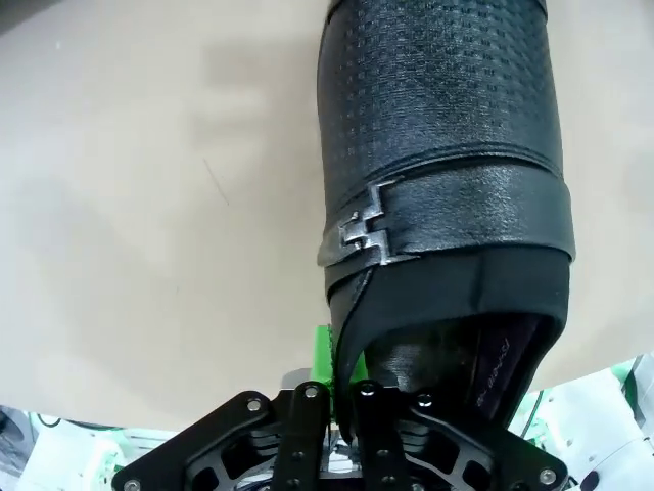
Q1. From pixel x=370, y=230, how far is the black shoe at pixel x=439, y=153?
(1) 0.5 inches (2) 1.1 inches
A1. (2) 1.1 inches

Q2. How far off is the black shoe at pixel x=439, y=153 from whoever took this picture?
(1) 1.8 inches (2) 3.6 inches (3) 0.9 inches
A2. (2) 3.6 inches

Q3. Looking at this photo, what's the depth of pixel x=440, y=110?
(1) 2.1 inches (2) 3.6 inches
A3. (2) 3.6 inches

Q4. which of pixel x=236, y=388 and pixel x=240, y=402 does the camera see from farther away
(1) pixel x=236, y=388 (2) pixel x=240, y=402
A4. (1) pixel x=236, y=388

